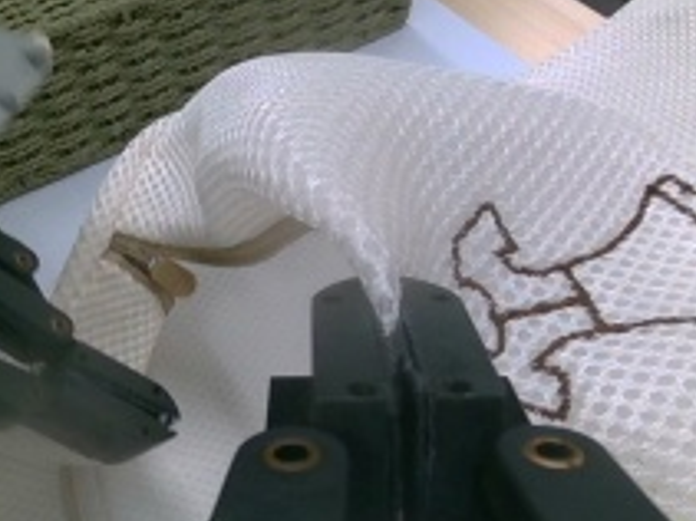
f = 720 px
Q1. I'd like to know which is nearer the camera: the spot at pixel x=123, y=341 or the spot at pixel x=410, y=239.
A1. the spot at pixel x=410, y=239

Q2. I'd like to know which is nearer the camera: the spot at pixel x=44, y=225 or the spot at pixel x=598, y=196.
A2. the spot at pixel x=598, y=196

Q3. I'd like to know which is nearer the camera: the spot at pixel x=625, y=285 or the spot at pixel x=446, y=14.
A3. the spot at pixel x=625, y=285

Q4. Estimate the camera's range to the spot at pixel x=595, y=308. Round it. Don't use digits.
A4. sixteen centimetres

